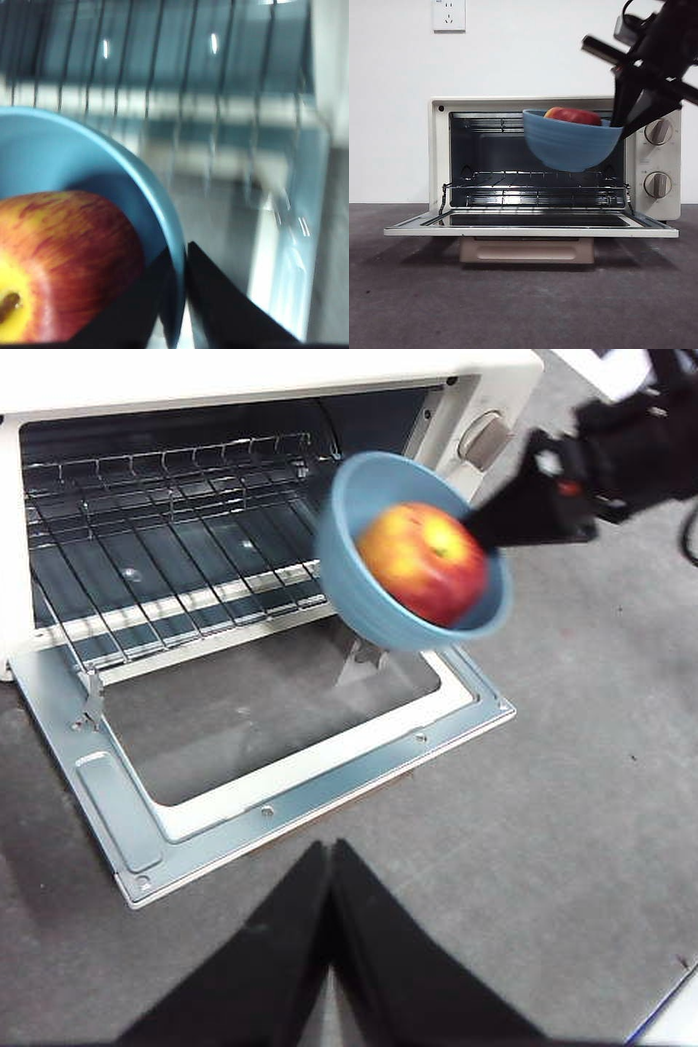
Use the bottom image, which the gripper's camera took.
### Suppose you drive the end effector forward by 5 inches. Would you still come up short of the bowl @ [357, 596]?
yes

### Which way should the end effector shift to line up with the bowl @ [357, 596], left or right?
right

